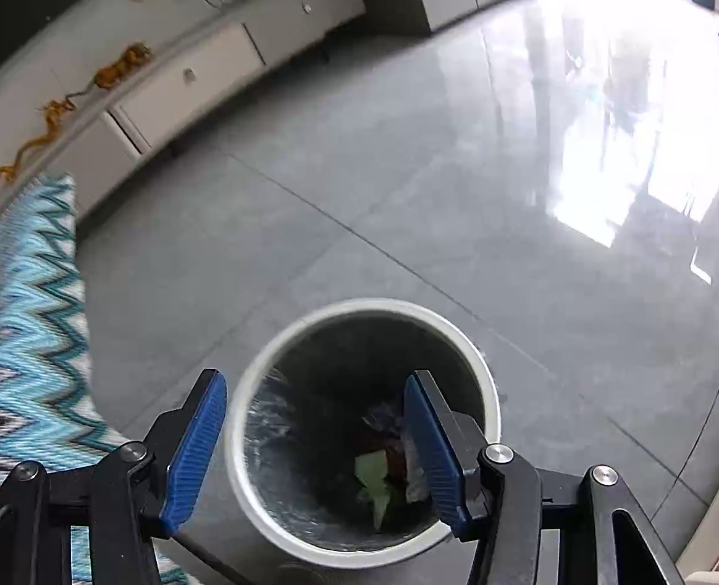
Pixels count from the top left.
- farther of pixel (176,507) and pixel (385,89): pixel (385,89)
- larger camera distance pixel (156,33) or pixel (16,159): pixel (156,33)
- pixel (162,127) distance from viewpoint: 115.7 centimetres
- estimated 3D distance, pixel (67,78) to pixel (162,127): 50.5 centimetres
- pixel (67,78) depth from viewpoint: 98.5 centimetres
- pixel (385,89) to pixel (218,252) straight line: 76.2 centimetres
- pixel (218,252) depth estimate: 89.4 centimetres
